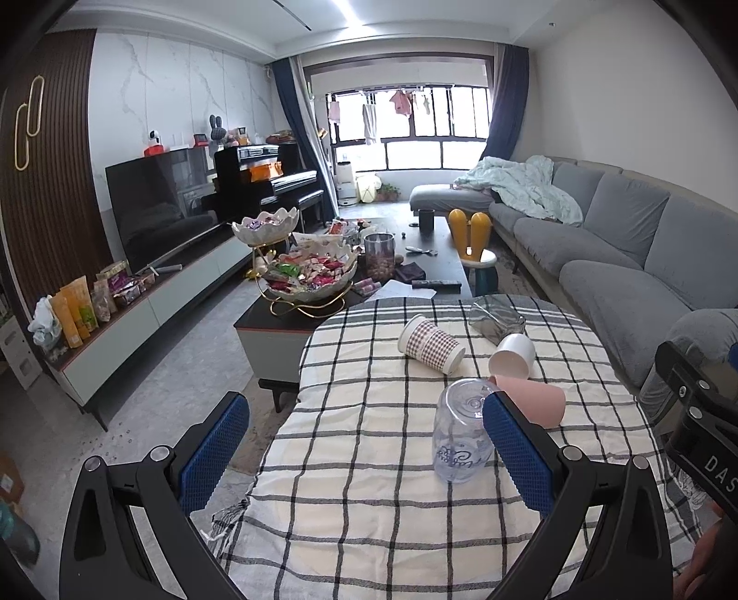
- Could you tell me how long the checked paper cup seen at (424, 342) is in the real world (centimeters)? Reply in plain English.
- Judging from the image, the checked paper cup seen at (424, 342) is about 10.3 centimeters long.
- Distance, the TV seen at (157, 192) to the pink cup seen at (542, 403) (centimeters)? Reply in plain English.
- Taking depth into account, the TV seen at (157, 192) and the pink cup seen at (542, 403) are 217.8 centimeters apart.
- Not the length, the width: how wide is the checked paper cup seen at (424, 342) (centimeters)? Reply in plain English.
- The breadth of the checked paper cup seen at (424, 342) is about 5.9 centimeters.
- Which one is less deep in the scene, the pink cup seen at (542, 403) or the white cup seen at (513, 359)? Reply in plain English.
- Of the pink cup seen at (542, 403) and the white cup seen at (513, 359), the shallower in depth is the pink cup.
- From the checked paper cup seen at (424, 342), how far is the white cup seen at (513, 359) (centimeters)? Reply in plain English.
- The segment joining the checked paper cup seen at (424, 342) and the white cup seen at (513, 359) has a length of 14.0 centimeters.
